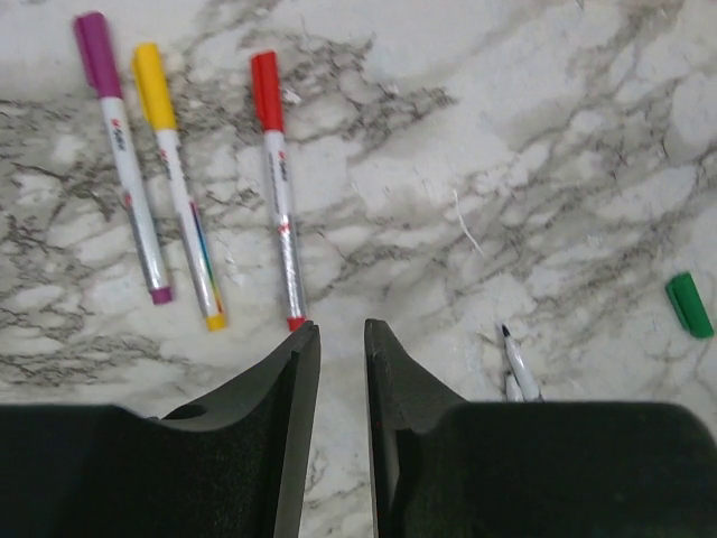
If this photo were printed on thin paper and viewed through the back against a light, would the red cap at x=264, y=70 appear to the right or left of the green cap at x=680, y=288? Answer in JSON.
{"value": "right"}
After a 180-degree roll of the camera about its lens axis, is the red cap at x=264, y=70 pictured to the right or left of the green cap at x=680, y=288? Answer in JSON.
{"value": "right"}
